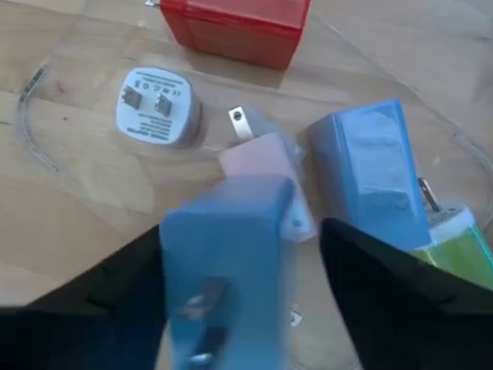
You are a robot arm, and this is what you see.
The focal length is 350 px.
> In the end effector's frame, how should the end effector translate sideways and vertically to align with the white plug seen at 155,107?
left: 3.7 centimeters / up: 3.2 centimeters
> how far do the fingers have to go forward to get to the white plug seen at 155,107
4.4 centimeters
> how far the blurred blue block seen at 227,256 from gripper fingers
3.2 centimeters
